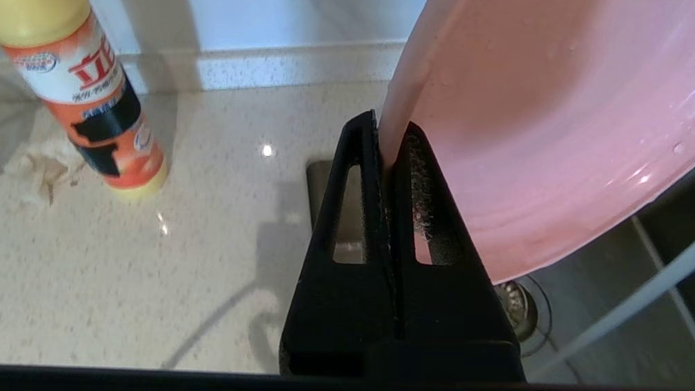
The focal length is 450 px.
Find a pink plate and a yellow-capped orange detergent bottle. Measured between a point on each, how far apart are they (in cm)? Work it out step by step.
Pink plate: pixel (580, 74), depth ≈ 17.6 cm
Yellow-capped orange detergent bottle: pixel (63, 52), depth ≈ 27.8 cm
Difference in the image plane ≈ 27.1 cm
Depth difference = 27.8 - 17.6 = 10.2 cm
Distance = sqrt(difference in the image plane^2 + depth difference^2) = sqrt(27.1^2 + 10.2^2) = 29.0 cm
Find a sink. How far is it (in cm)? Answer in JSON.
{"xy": [691, 307], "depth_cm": 55.8}
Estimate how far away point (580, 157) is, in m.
0.200
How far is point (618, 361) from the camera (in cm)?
51.5
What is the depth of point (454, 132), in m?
0.164
